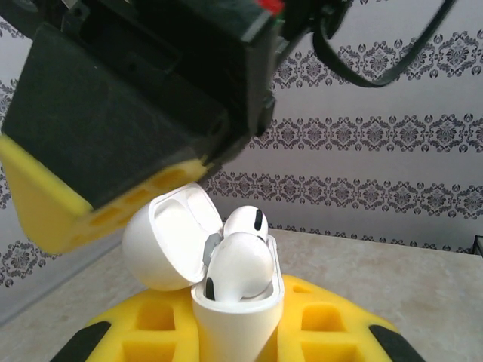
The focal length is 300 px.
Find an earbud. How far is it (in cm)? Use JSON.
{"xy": [240, 268], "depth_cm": 6.6}
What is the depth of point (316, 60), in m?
0.58
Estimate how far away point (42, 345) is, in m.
0.43
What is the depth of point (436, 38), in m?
0.49
